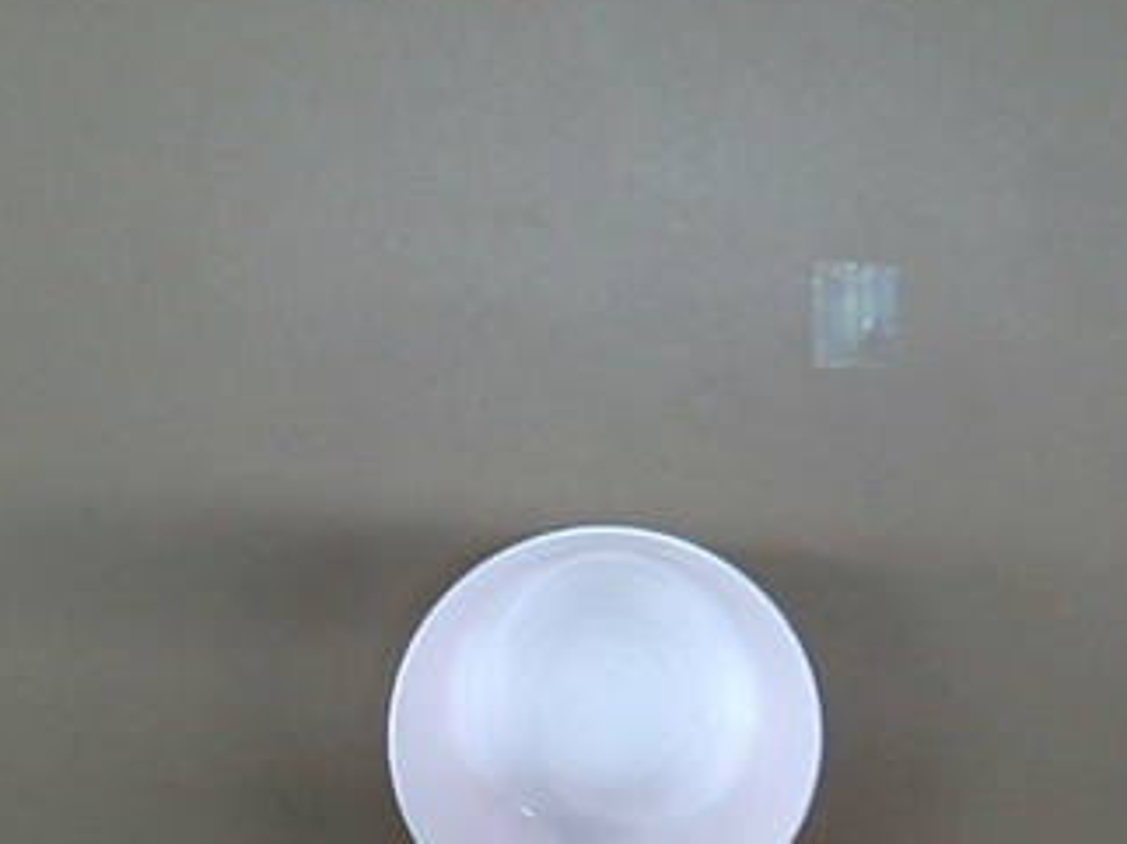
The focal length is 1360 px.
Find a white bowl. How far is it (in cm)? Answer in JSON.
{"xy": [600, 712], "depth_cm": 41.8}
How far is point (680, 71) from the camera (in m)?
0.39
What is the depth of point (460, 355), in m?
0.40
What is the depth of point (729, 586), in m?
0.38
